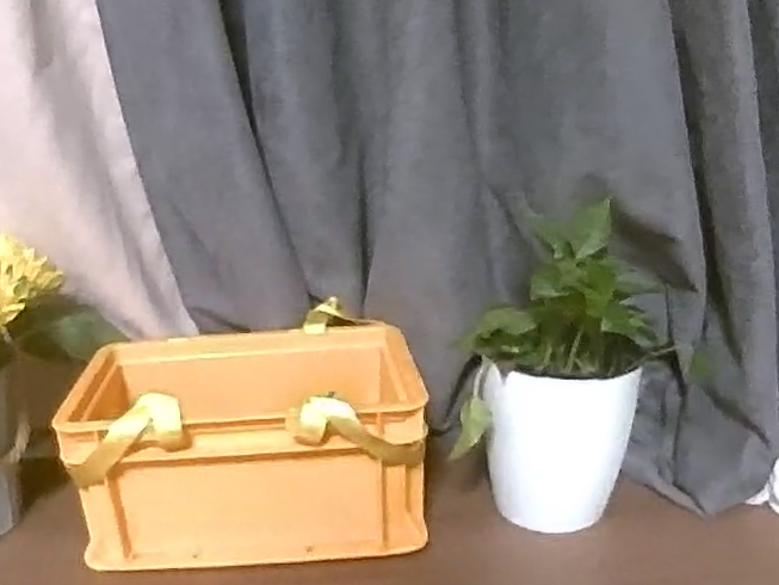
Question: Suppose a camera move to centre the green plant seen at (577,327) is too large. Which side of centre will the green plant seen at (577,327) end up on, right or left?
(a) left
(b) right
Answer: a

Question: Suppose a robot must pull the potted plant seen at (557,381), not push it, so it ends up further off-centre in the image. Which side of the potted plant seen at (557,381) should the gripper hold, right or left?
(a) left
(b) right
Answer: b

